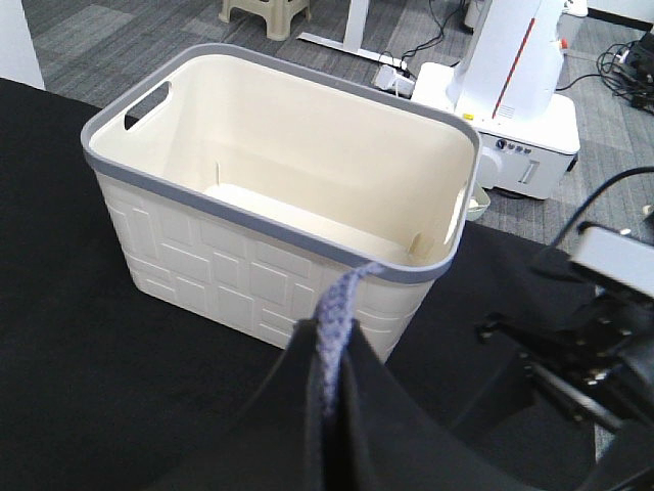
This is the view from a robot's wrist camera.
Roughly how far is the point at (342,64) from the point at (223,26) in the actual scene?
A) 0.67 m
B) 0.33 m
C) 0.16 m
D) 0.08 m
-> A)
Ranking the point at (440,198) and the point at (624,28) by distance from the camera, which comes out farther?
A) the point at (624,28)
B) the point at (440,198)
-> A)
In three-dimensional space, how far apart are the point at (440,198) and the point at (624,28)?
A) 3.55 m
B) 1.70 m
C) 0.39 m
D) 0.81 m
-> A)
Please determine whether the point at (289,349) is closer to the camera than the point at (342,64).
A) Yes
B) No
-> A)
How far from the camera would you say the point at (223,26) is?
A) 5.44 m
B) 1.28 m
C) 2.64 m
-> C)
